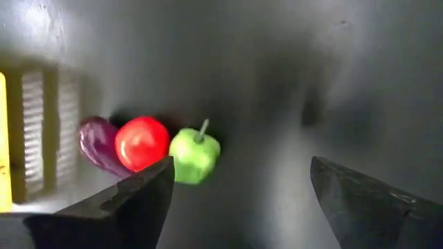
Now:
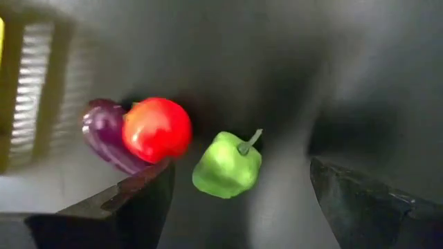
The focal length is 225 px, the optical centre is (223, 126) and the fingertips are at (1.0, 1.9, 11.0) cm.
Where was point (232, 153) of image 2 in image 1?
[189, 144]
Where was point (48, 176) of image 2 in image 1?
[59, 197]
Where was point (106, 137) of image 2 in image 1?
[100, 150]
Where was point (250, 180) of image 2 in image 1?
[208, 162]
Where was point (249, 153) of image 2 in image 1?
[205, 141]
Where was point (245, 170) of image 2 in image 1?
[202, 155]
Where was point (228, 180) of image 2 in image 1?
[188, 165]
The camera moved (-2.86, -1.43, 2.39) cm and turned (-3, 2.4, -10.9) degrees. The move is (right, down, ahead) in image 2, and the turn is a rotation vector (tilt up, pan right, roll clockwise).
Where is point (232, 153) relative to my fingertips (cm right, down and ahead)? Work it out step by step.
Match in image 1: (189, 144)
Lens distortion: small
Without the rotation = (189, 144) rotated by (3, -2.4, 10.9) degrees = (178, 125)
Disparity in x = 178 - 232 = -54 px
Pixels from centre = 178 - 223 = -45 px
Depth = (focal length * move right - pixels from centre * move ahead) / disparity = (225 * (-2.86) - (-45) * 2.39) / (-54) = (-643.5 - (-107.55)) / (-54) = -535.95 / (-54) = 9.9 cm
Right of the camera = (x - centre x) * depth / focal length = (232 - 223) * 9.9 / 225 = 0.4 cm
Down from the camera = (y - centre y) * depth / focal length = (153 - 126) * 9.9 / 225 = 1.2 cm
From the fingertips = (right, down, depth) - fingertips = (0.4, 1.2, 9.9) - (1.0, 1.9, 11.0) = (-0.6, -0.7, -1.1) cm
Between the fingers? maybe
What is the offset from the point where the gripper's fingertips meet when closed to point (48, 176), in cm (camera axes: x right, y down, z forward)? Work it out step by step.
Match in image 1: (59, 197)
Lens distortion: small
Without the rotation = (59, 197) rotated by (3, -2.4, 10.9) degrees = (36, 153)
Disparity in y = 153 - 176 = -23 px
Pixels from centre = 153 - 126 = 27 px
Depth = (focal length * move down - pixels from centre * move ahead) / disparity = (225 * (-1.43) - 27 * 2.39) / (-23) = (-321.75 - 64.53) / (-23) = -386.28 / (-23) = 16.8 cm
Right of the camera = (x - centre x) * depth / focal length = (48 - 223) * 16.8 / 225 = -13.1 cm
Down from the camera = (y - centre y) * depth / focal length = (176 - 126) * 16.8 / 225 = 3.7 cm
From the fingertips = (right, down, depth) - fingertips = (-13.1, 3.7, 16.8) - (1.0, 1.9, 11.0) = (-14.1, 1.8, 5.8) cm
Between the fingers? no
